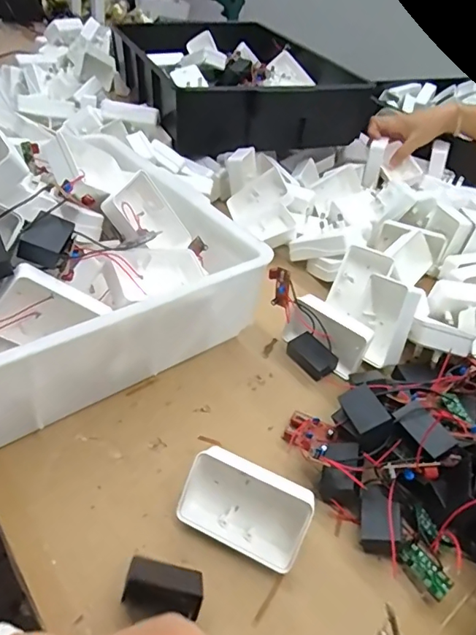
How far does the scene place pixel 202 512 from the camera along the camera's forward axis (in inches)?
14.26

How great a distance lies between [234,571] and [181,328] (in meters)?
0.208

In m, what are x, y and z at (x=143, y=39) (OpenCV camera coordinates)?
(-0.198, -0.584, 1.019)

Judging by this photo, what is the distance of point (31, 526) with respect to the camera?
345 mm

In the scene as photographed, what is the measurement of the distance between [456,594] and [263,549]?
0.142m

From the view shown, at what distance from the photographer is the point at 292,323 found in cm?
54.0

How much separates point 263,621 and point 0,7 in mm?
1724

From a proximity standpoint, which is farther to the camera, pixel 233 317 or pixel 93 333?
pixel 233 317

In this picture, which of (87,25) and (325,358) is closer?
(325,358)

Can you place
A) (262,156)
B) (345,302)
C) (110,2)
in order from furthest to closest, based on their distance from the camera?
(110,2)
(262,156)
(345,302)

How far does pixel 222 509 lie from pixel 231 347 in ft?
0.625

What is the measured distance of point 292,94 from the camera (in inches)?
29.51

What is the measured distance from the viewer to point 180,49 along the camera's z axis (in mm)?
1032

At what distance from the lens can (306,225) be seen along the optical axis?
682 millimetres

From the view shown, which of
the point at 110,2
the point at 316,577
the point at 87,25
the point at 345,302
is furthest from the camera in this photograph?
the point at 110,2

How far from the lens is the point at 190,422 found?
43.6 centimetres

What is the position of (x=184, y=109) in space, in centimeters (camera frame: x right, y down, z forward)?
(-7.8, -30.2, 70.6)

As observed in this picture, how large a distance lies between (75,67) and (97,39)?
123mm

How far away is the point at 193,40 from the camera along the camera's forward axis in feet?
3.385

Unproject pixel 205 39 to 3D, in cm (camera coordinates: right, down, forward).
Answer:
(-6.8, -58.1, 101.8)

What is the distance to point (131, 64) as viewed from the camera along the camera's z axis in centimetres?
93.1

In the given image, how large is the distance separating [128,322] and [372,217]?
17.45 inches
